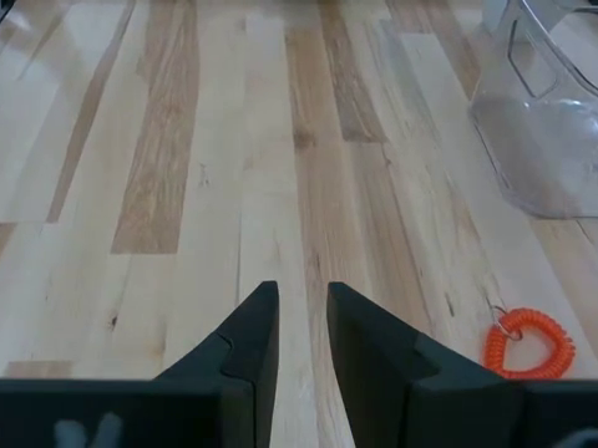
State whether the red spring keychain seen at (521, 317) appears left or right of the gripper.
=> Looks like right.
Tell me the distance between the camera and the red spring keychain seen at (521, 317). [meters]
=> Its depth is about 0.25 m.
Self-check: in my camera frame, up or down to aim at the red spring keychain seen at (521, 317)?
=> The gripper should go down.
